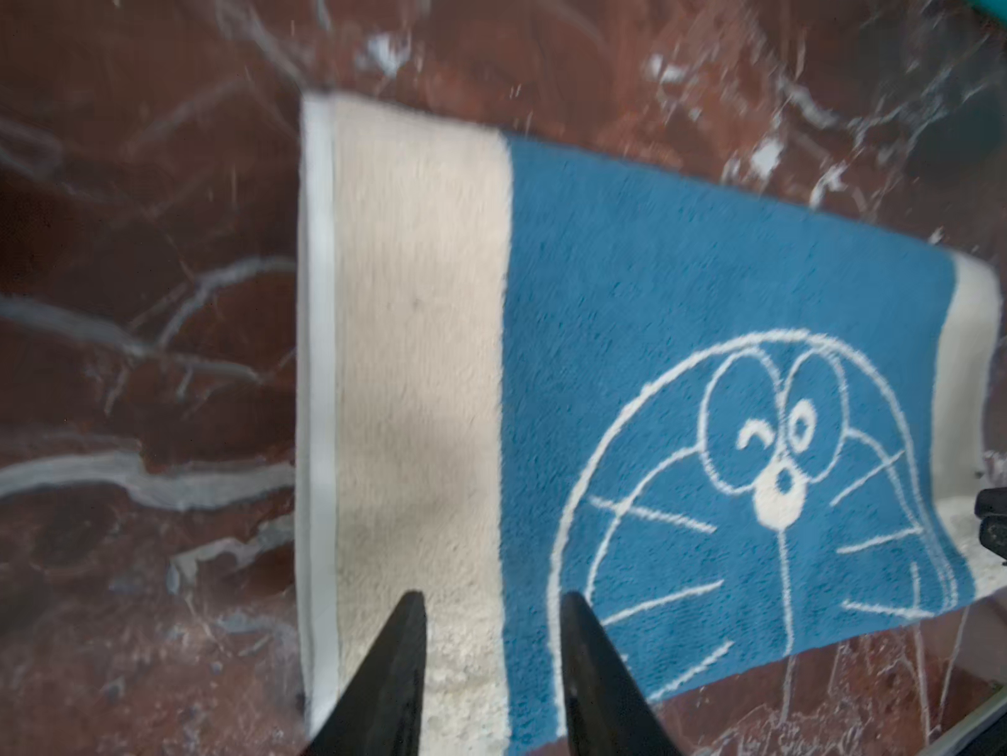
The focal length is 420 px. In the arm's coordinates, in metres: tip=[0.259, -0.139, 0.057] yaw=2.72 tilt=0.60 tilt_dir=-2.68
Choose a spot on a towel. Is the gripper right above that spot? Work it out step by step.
Towel: at (645, 384)
Spot straight below the gripper: (446, 563)
Gap right in the picture ≈ 0.070 m
Gap up in the picture ≈ 0.047 m
Picture right, in the arm's axes = (cos(yaw), sin(yaw)) = (cos(2.72), sin(2.72)) = (-0.912, 0.409)
Picture up, in the arm's axes = (-sin(yaw), cos(yaw)) = (-0.409, -0.912)
Move = gap right × picture right + gap up × picture up = 0.070 × (-0.912, 0.409) + 0.047 × (-0.409, -0.912) = (-0.083, -0.014) m
New position = tip + move = (0.259, -0.139) + (-0.083, -0.014) = (0.176, -0.153) m
Distance to move = √((-0.083)² + (-0.014)²) = 0.084 m
Lined up (within 0.02 m)? 0.084 ≥ 0.02, so no
